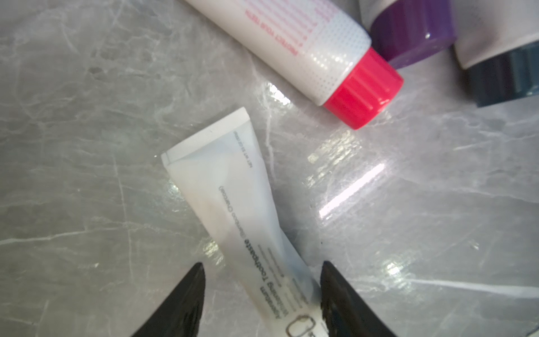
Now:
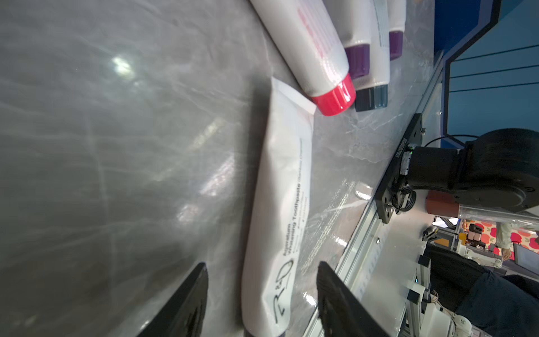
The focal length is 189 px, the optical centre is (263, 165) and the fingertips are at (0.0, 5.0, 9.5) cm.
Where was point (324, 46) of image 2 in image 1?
[295, 38]
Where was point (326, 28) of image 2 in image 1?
[297, 11]
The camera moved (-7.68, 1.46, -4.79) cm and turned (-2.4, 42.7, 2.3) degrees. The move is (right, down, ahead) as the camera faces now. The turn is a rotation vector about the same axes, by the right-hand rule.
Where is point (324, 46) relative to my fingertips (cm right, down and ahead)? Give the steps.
Match in image 1: (295, 38)
Lens distortion: small
Corrected for the turn = (295, 38) rotated by (2.4, -42.7, -2.3) degrees = (131, 2)
Disparity in x = 131 - 324 = -193 px
Pixels from centre = 131 - 263 = -132 px
Depth = (focal length * move right - pixels from centre * move ahead) / disparity = (189 * (-7.68) - (-132) * (-4.79)) / (-193) = (-1451.52 - 632.28) / (-193) = -2083.8 / (-193) = 10.8 cm
Right of the camera ~ 3.5 cm
Down from the camera ~ -6.4 cm
From the fingertips = (right, down, depth) - fingertips = (3.5, -6.4, 10.8) - (0.0, 5.0, 9.5) = (3.5, -11.4, 1.3) cm
Is that point where the fingertips would close? no
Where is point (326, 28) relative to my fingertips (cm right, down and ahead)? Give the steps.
Match in image 1: (297, 11)
Lens distortion: small
Corrected for the turn = (297, 11) rotated by (2.4, -42.7, -2.3) degrees = (132, -32)
Disparity in x = 132 - 326 = -194 px
Pixels from centre = 132 - 263 = -131 px
Depth = (focal length * move right - pixels from centre * move ahead) / disparity = (189 * (-7.68) - (-131) * (-4.79)) / (-194) = (-1451.52 - 627.49) / (-194) = -2079.01 / (-194) = 10.7 cm
Right of the camera ~ 3.6 cm
Down from the camera ~ -7.3 cm
From the fingertips = (right, down, depth) - fingertips = (3.6, -7.3, 10.7) - (0.0, 5.0, 9.5) = (3.6, -12.3, 1.2) cm
Is that point where the fingertips would close? no
